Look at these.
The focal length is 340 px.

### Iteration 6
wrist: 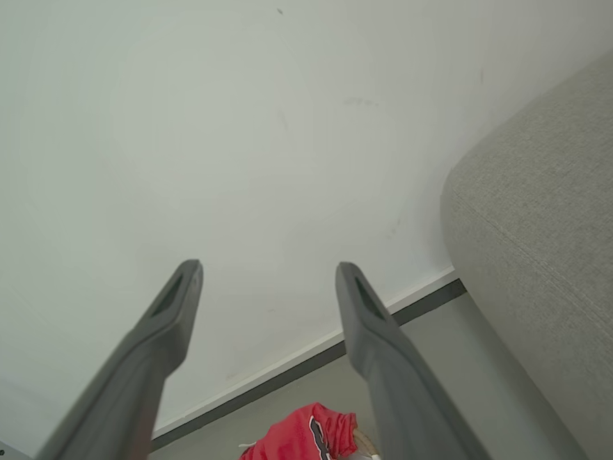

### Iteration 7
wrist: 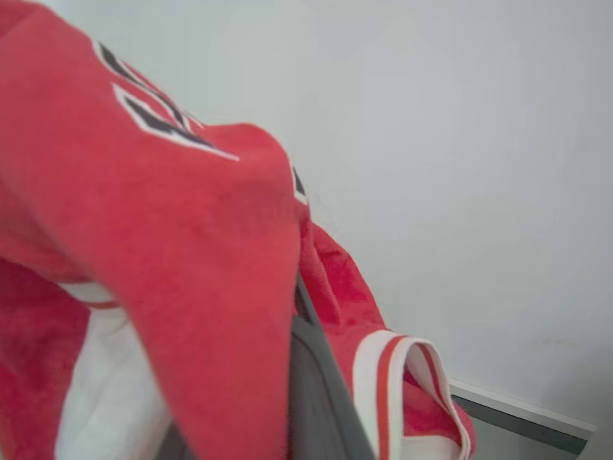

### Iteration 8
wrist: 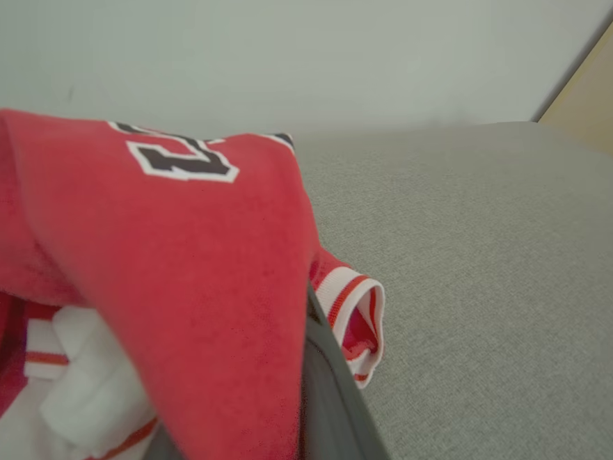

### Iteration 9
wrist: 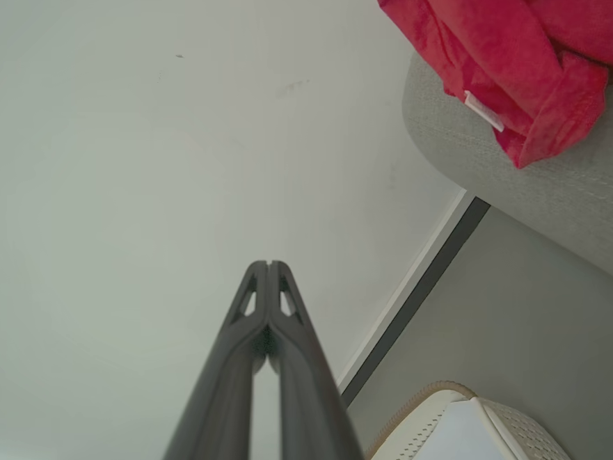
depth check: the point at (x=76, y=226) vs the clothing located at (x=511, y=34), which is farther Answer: the point at (x=76, y=226)
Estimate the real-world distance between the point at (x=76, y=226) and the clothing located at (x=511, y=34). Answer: 62.4 cm
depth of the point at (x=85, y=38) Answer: 45.2 cm
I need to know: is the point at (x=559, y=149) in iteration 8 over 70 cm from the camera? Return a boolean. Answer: false
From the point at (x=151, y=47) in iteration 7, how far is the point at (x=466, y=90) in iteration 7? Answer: 56.8 cm
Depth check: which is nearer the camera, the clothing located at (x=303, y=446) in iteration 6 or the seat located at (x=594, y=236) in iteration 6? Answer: the seat
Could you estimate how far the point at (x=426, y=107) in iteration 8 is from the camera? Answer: 67.6 cm
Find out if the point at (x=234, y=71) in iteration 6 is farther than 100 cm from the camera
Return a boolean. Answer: false
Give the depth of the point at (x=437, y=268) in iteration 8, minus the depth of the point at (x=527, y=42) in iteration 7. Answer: -13.1 cm
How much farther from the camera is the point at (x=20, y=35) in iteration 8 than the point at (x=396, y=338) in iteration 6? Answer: 21.1 cm
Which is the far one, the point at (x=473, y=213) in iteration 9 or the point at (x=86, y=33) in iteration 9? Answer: the point at (x=473, y=213) in iteration 9
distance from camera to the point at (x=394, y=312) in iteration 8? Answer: 21.8 cm
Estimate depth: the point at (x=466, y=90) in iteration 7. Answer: 43.9 cm
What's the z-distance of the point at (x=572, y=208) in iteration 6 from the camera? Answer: 28.1 cm
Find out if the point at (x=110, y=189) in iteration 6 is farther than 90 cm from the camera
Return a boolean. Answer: false
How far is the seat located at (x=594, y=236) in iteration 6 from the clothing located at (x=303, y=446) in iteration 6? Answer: 41.0 cm
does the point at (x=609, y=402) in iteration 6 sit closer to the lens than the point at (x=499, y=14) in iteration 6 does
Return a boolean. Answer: true
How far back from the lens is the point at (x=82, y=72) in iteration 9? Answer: 46.6 cm
